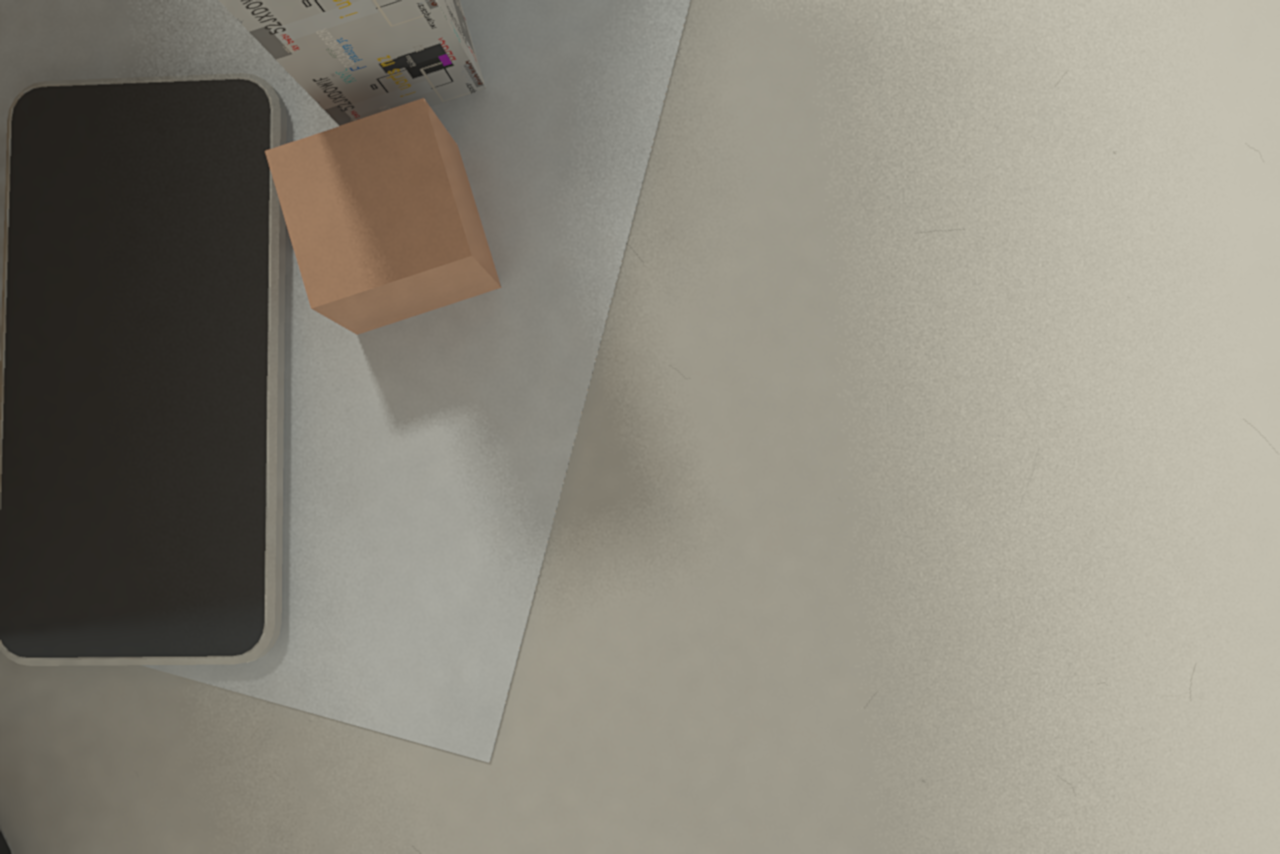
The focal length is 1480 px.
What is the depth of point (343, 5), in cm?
30.5
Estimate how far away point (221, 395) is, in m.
0.364
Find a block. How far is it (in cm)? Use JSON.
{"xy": [382, 218], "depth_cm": 33.4}
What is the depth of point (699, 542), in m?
0.360
